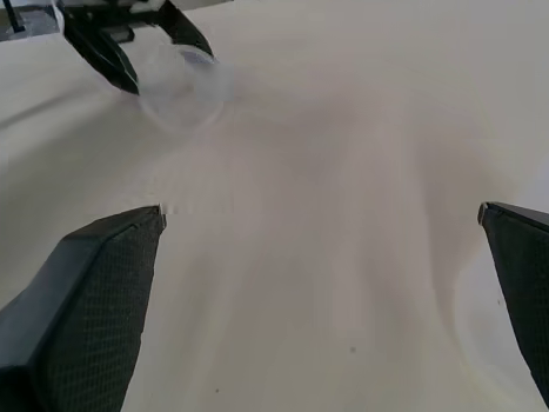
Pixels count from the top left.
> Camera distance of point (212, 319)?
Roughly 20.5 centimetres
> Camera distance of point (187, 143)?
Roughly 33.1 centimetres
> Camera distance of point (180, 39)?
Roughly 38.8 centimetres
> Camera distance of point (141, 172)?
Roughly 30.6 centimetres
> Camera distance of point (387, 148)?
Roughly 31.7 centimetres
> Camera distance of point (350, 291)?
Roughly 21.4 centimetres
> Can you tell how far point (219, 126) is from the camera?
Roughly 34.7 centimetres
